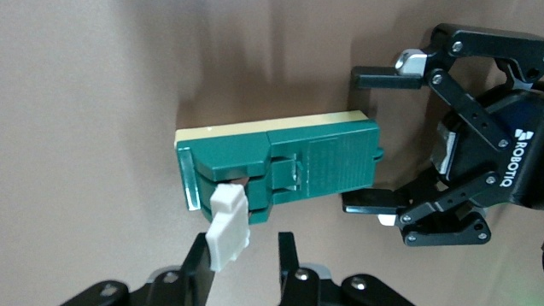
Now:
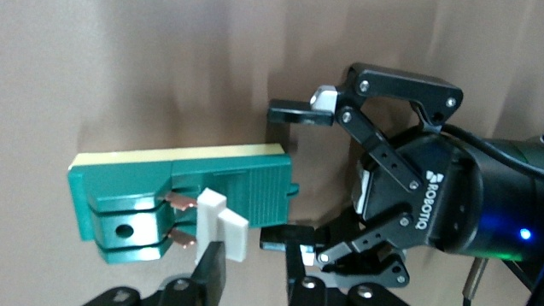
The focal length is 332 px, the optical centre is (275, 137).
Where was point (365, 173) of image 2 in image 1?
[451, 134]
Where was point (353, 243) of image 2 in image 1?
[436, 203]
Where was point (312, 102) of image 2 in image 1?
[398, 66]
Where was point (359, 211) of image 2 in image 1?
[442, 172]
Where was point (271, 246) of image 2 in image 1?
[354, 209]
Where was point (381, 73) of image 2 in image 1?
[474, 32]
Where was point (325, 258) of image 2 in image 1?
[408, 218]
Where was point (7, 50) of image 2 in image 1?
[115, 37]
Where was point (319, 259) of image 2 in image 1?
[401, 219]
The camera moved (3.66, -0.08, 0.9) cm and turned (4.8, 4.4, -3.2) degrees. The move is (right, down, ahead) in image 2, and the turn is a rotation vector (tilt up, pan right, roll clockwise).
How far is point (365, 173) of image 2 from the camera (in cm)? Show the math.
In image 1: (451, 134)
Lens distortion: small
Without the rotation = (451, 134) rotated by (-4.8, -4.4, 3.2) degrees = (419, 170)
Shift in x = 419 − 365 = 54 px
Pixels from centre = 419 − 275 = 144 px
Depth = (focal length × move right − pixels from centre × move ahead) / shift = (332 × 3.66 − 144 × 0.9) / 54 = (1215.12 − 129.6) / 54 = 1085.52 / 54 = 20.1 cm
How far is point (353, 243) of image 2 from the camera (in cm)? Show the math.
In image 1: (436, 203)
Lens distortion: small
Without the rotation = (436, 203) rotated by (-4.8, -4.4, 3.2) degrees = (404, 238)
Shift in x = 404 − 353 = 51 px
Pixels from centre = 404 − 275 = 129 px
Depth = (focal length × move right − pixels from centre × move ahead) / shift = (332 × 3.66 − 129 × 0.9) / 51 = (1215.12 − 116.1) / 51 = 1099.02 / 51 = 21.5 cm
